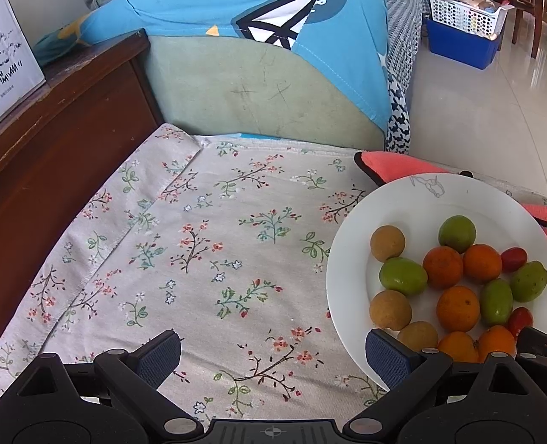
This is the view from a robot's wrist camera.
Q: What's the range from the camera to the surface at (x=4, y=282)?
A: 235 millimeters.
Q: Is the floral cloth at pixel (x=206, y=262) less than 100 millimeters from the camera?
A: Nope.
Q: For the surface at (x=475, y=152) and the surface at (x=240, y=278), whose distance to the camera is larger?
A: The surface at (x=475, y=152).
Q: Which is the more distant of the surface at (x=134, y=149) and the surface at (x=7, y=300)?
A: The surface at (x=134, y=149).
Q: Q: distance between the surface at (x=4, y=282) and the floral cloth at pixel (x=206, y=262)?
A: 221 millimeters.
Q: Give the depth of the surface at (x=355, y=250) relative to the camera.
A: 246 millimeters.
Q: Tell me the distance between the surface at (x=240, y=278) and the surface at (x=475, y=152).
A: 884 millimeters.
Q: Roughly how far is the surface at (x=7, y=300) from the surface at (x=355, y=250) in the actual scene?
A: 348 millimeters.
